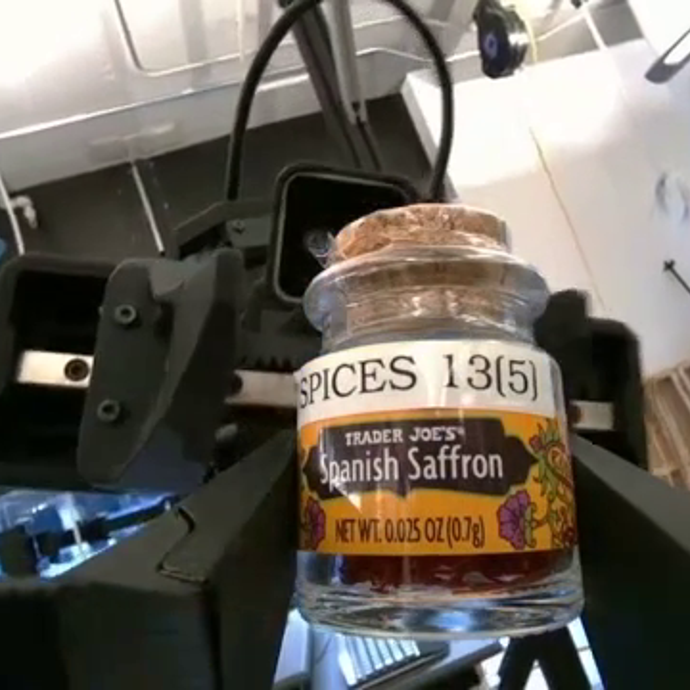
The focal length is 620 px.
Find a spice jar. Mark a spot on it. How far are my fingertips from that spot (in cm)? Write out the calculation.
Where the fingertips would meet: pixel (425, 459), depth ≈ 11.0 cm
Spice jar: pixel (436, 485), depth ≈ 8.1 cm
Ahead = object depth - fingertip depth = 8.1 - 11.0 = -2.9 cm
Right of the fingertips ≈ -0.1 cm
Down from the fingertips ≈ -0.2 cm
Distance = sqrt(ahead^2 + right^2 + down^2) = sqrt((-2.9)^2 + (-0.1)^2 + (-0.2)^2) = 2.9 cm
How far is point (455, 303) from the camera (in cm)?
9.1
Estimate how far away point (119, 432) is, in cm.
14.8
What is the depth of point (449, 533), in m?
0.079
